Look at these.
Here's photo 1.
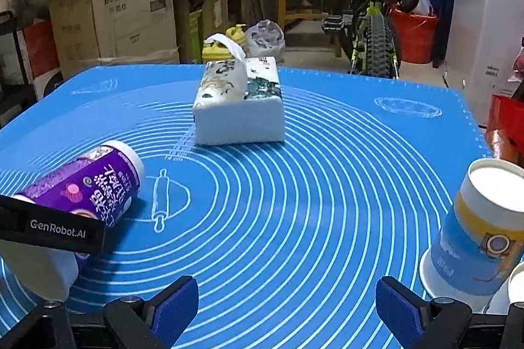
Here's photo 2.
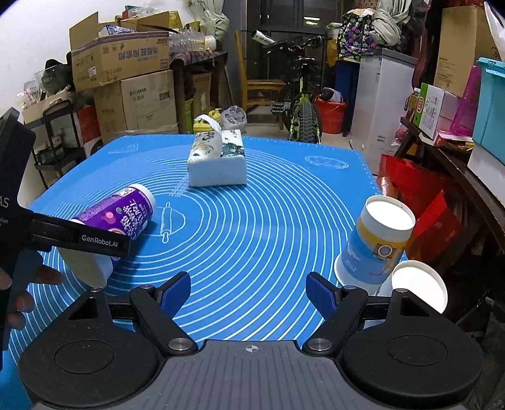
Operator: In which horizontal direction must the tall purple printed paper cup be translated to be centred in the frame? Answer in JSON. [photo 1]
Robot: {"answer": "right"}
